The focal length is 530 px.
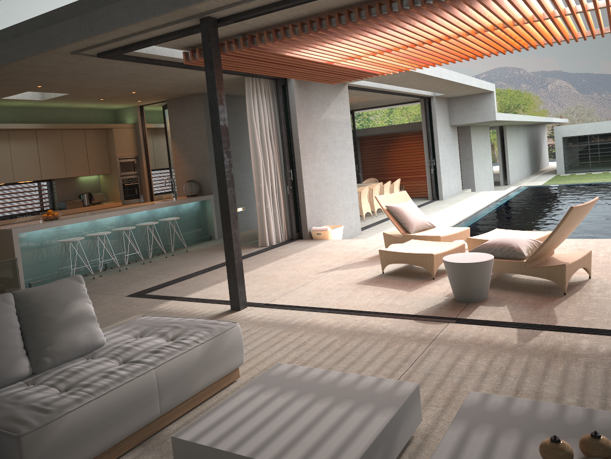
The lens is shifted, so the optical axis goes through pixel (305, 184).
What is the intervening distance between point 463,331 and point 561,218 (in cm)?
802

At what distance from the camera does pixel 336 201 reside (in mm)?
10563

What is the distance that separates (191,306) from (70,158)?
619cm

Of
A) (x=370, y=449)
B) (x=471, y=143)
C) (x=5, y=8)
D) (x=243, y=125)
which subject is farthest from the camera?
(x=471, y=143)

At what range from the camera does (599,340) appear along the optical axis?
3.71 meters

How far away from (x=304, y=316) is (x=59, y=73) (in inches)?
193

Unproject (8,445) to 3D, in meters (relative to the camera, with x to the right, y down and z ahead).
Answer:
(-1.32, 1.15, 2.34)

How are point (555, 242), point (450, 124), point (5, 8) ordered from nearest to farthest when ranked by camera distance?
point (555, 242), point (5, 8), point (450, 124)

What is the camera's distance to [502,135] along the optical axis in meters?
27.0

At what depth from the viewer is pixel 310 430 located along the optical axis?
2.41 m

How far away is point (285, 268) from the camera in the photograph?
726cm

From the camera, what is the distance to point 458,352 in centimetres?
375

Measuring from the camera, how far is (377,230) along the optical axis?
38.5 ft

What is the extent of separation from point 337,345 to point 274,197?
212 inches

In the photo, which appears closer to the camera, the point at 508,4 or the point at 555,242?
the point at 555,242

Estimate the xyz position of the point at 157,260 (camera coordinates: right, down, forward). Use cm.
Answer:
(-247, 126, 880)

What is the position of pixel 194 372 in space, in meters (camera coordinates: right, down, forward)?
(-0.68, 1.14, 3.22)

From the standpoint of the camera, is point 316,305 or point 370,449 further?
point 316,305

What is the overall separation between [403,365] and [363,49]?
423 cm

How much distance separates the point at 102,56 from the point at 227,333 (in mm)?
4184

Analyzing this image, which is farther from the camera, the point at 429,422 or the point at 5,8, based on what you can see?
the point at 5,8

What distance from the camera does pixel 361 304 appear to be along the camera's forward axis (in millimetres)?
5219

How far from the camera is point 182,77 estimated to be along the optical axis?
28.2 ft
